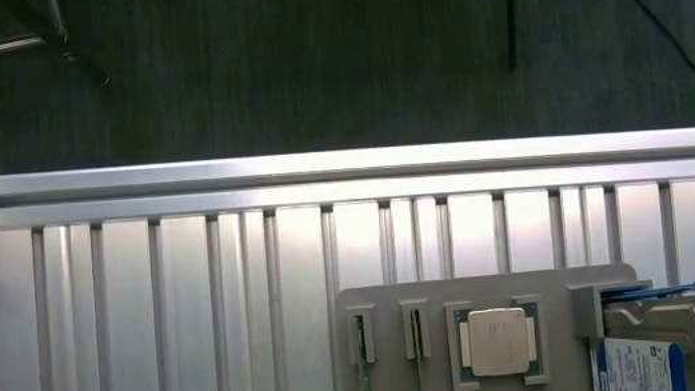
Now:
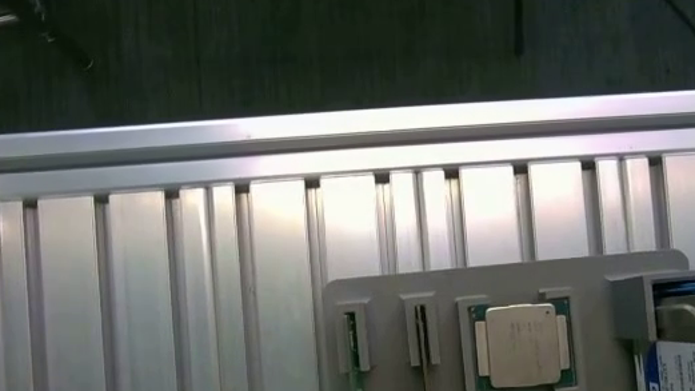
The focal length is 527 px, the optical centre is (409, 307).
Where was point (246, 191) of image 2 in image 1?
[272, 215]
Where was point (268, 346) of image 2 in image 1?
[291, 343]
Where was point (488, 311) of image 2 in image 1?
[470, 314]
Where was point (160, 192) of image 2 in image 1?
[202, 217]
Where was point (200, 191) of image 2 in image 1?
[235, 216]
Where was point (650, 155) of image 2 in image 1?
[605, 185]
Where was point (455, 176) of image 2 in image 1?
[444, 203]
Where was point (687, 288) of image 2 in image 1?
[627, 296]
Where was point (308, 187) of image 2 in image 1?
[323, 212]
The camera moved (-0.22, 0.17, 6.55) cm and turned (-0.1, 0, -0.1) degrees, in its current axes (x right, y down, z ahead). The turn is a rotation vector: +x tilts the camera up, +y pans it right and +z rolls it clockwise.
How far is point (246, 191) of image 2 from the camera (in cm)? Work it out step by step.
In image 1: (272, 215)
Lens distortion: small
Corrected for the turn = (272, 215) rotated by (0.1, 0, 0.1) degrees = (272, 214)
Shift in x = 272 - 246 = 26 px
Pixels from centre = 272 - 409 = -137 px
Depth = (focal length * move right - pixels from centre * move ahead) / shift = (527 * (-0.22) - (-137) * 6.55) / 26 = (-115.94 - (-897.35)) / 26 = 781.41 / 26 = 30.1 cm
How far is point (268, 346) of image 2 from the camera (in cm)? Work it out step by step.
In image 1: (291, 343)
Lens distortion: small
Corrected for the turn = (291, 343) rotated by (0.1, 0, 0.1) degrees = (291, 342)
Shift in x = 291 - 268 = 23 px
Pixels from centre = 291 - 409 = -118 px
Depth = (focal length * move right - pixels from centre * move ahead) / shift = (527 * (-0.22) - (-118) * 6.55) / 23 = (-115.94 - (-772.9)) / 23 = 656.96 / 23 = 28.6 cm
